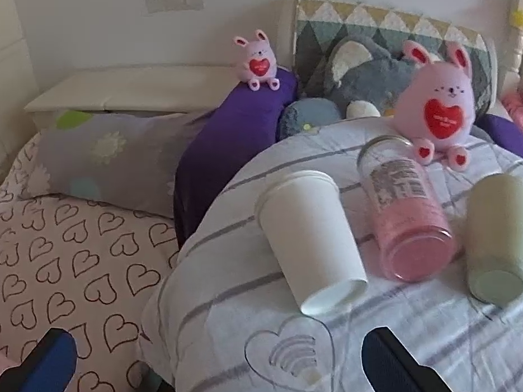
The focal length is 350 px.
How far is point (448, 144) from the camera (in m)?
0.366
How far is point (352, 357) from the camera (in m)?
0.219
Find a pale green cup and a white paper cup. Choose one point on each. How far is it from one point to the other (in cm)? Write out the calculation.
Pale green cup: pixel (499, 238), depth ≈ 21.2 cm
White paper cup: pixel (307, 238), depth ≈ 23.2 cm
Offset in the image plane ≈ 16.8 cm
Depth offset = 23.2 - 21.2 = 2.0 cm
Distance = sqrt(offset in the image plane^2 + depth offset^2) = sqrt(16.8^2 + 2.0^2) = 16.9 cm
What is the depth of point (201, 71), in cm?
129.9
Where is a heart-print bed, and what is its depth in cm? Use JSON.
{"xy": [45, 255], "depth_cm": 90.9}
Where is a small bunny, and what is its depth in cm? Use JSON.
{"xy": [258, 62], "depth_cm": 84.1}
